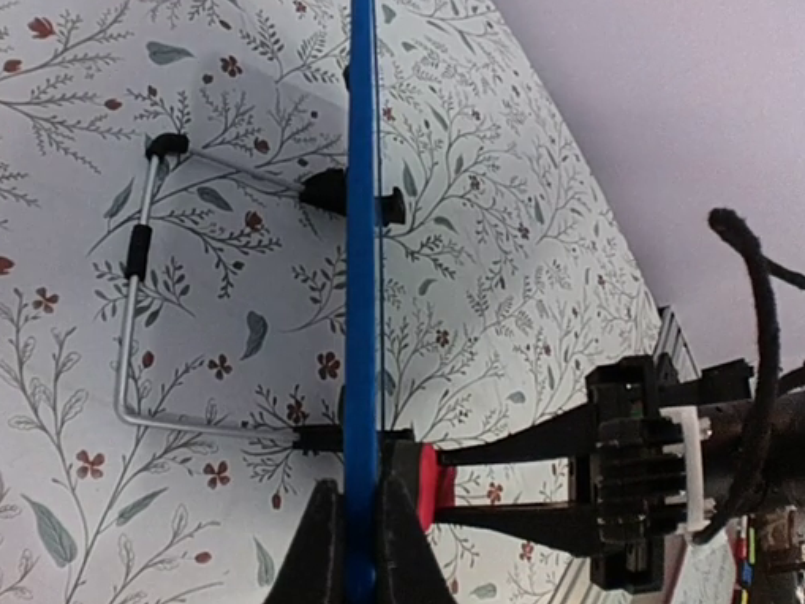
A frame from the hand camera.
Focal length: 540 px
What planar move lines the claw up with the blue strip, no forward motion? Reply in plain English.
Jog 0.0cm to the right and 2.6cm up.
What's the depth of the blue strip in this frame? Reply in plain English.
9.4cm from the camera.
